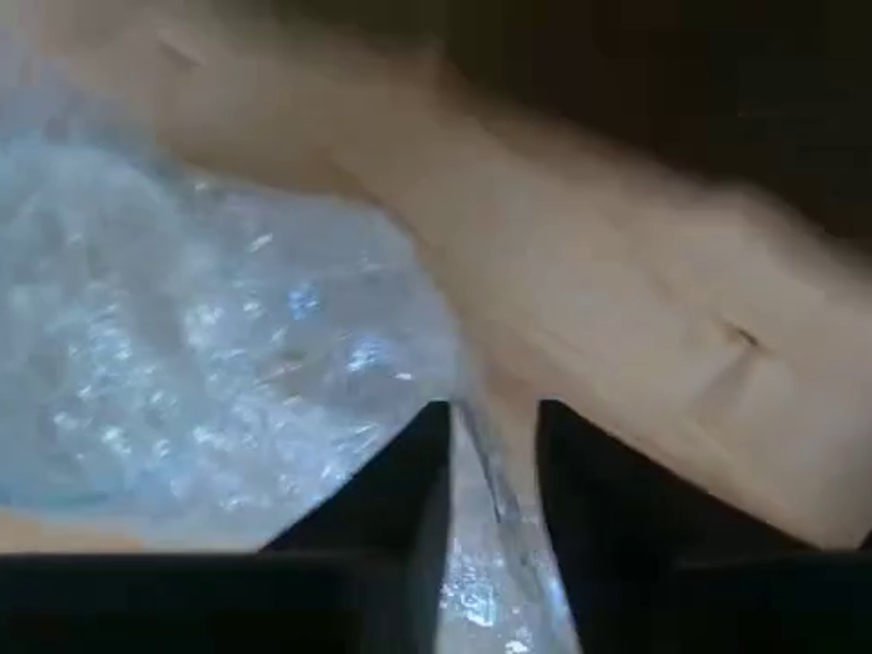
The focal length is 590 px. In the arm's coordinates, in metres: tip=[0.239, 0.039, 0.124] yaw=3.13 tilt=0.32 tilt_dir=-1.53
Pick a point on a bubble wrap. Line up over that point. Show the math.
Bubble wrap: pixel (162, 344)
Where the gripper would land: (475, 360)
Offset right in the picture ≈ -0.126 m
Offset up in the picture ≈ 0.006 m
Picture right, in the arm's axes = (cos(yaw), sin(yaw)) = (cos(3.13), sin(3.13)) = (-1.000, 0.012)
Picture up, in the arm's axes = (-sin(yaw), cos(yaw)) = (-0.012, -1.000)
Move = offset right × picture right + offset up × picture up = -0.126 × (-1.000, 0.012) + 0.006 × (-0.012, -1.000) = (0.126, -0.008) m
Goal = tip + move = (0.239, 0.039) + (0.126, -0.008) = (0.365, 0.031) m
Length of the move = √(0.126² + (-0.008)²) = 0.126 m
Already lined up (within 0.02 m)? 0.126 ≥ 0.02, so no
